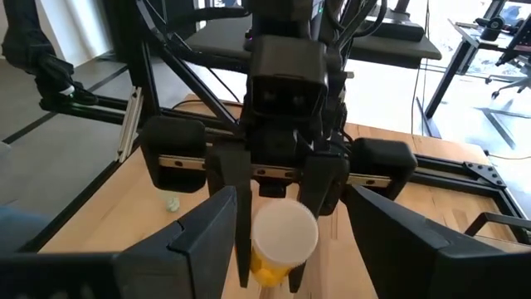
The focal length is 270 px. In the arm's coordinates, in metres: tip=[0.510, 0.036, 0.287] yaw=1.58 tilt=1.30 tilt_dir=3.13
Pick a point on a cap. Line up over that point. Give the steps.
Cap: pixel (283, 232)
Spot straight below the gripper: (296, 199)
Error right in the picture ~ -0.005 m
Error up in the picture ~ -0.013 m
Picture right, in the arm's axes = (cos(yaw), sin(yaw)) = (cos(1.58), sin(1.58)) = (-0.009, 1.000)
Picture up, in the arm's axes = (-sin(yaw), cos(yaw)) = (-1.000, -0.009)
Move = error right * picture right + error up * picture up = -0.005 * (-0.009, 1.000) + (-0.013) * (-1.000, -0.009) = (0.013, -0.005) m
New position = tip + move = (0.510, 0.036) + (0.013, -0.005) = (0.523, 0.031) m
Distance to move = sqrt(0.013**2 + (-0.005)**2) = 0.014 m
Lined up already (within 0.02 m)? 0.014 < 0.02, so yes
